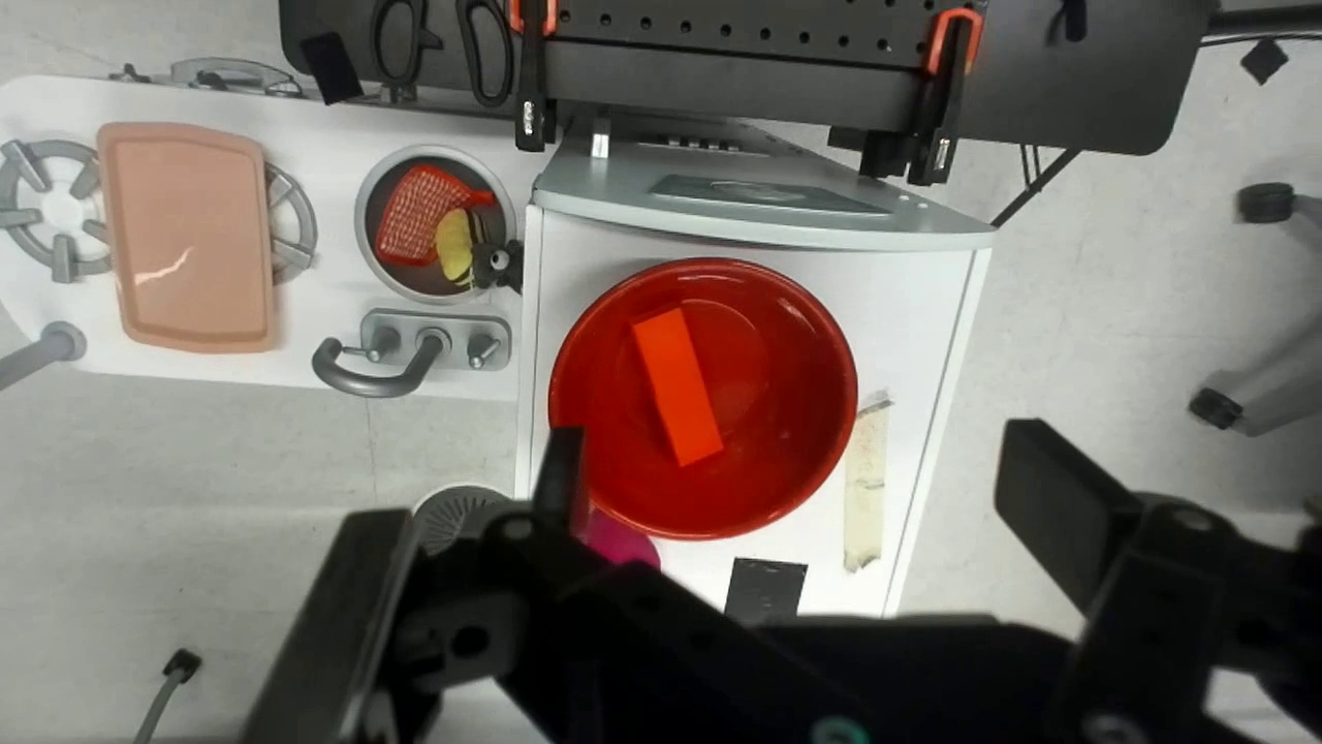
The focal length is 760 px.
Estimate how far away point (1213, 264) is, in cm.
131.9
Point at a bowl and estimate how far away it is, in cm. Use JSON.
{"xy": [779, 414], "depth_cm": 42.9}
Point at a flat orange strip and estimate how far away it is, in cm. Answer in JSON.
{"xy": [678, 388], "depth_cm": 41.9}
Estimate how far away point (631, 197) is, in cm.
38.9
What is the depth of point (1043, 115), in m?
0.519
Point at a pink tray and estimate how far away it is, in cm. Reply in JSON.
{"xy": [190, 238], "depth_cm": 74.2}
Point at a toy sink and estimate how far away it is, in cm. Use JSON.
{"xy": [387, 268], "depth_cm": 78.5}
